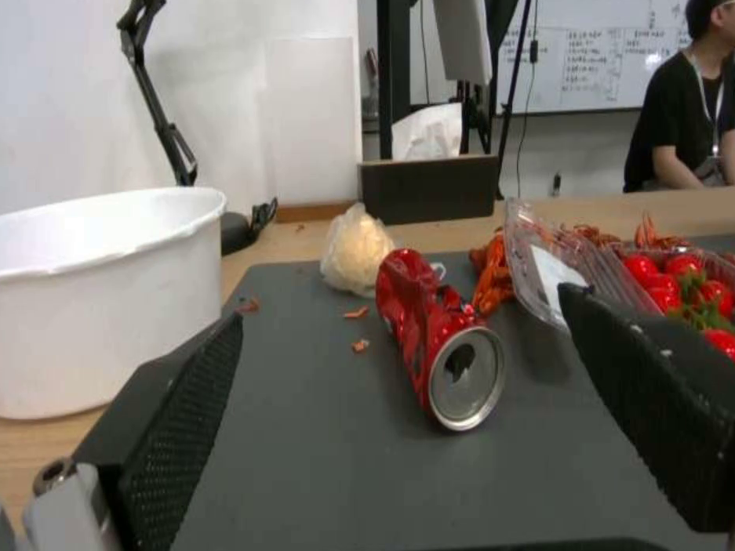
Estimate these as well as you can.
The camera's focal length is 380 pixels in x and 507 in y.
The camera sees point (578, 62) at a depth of 2.37 m.
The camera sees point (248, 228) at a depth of 0.61 m.
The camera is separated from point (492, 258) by 0.41 m.
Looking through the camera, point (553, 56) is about 2.36 m away.
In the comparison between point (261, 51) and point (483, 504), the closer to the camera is point (483, 504).
